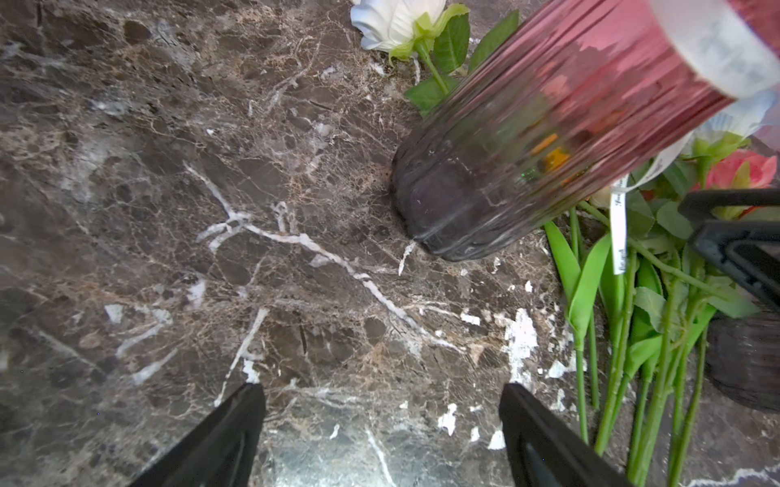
approach-axis distance from fingertips to the slim leaf at column 451, row 48 ... 19.2 centimetres
end effector advance needed to reach the white rose at column 383, row 19 ... 18.0 centimetres
TCP centering move for the white rose at column 383, row 19 ... right: 0.2 centimetres, then up: 13.4 centimetres
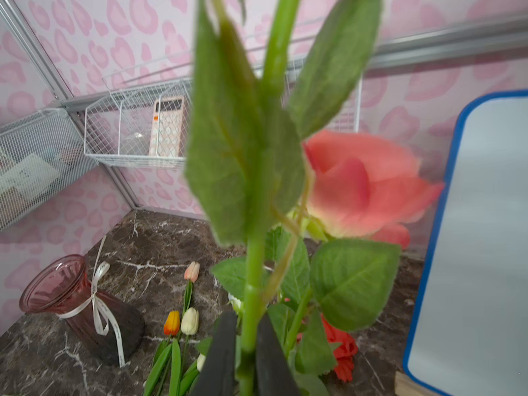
approach-axis distance from fingertips to the orange-yellow tulip at column 172, row 325 ... 24.0 centimetres
TCP centering move for the orange-yellow tulip at column 172, row 325 ... left: 14.2 centimetres, then down: 33.9 centimetres
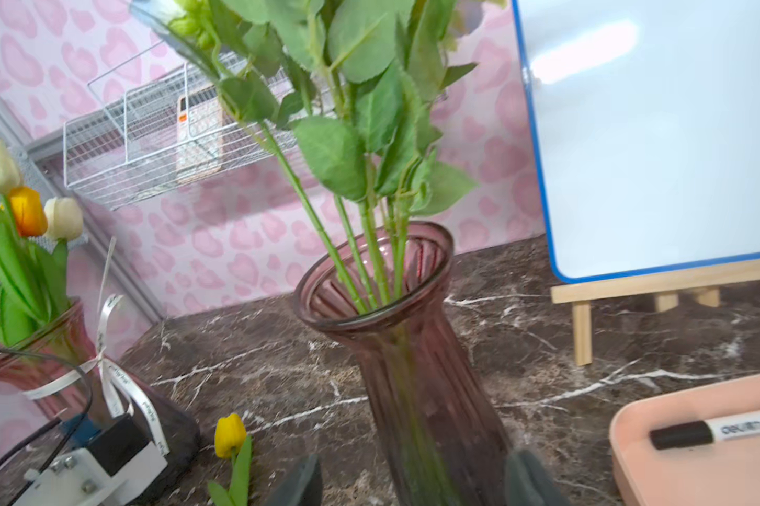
approach-axis distance from fingertips to the black whiteboard marker at column 694, row 434 ... 12.6 centimetres
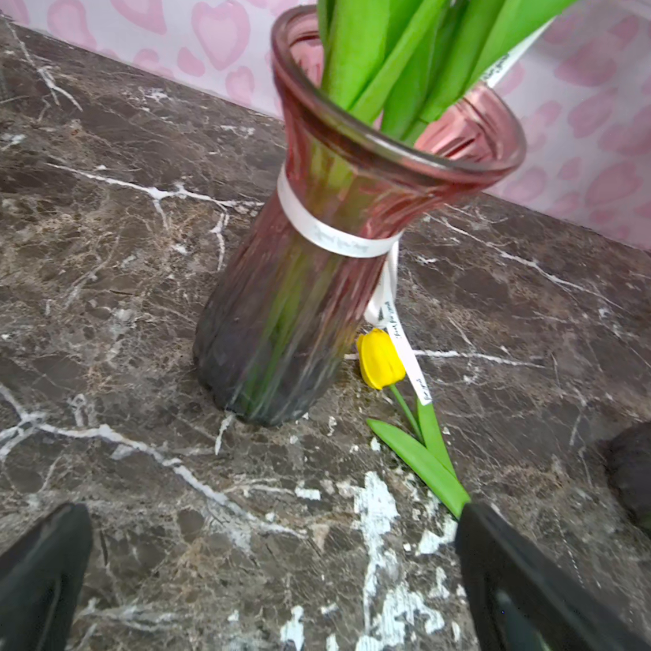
approach-axis distance from fingertips to the flower at column 379, row 360 ... 19.1 centimetres
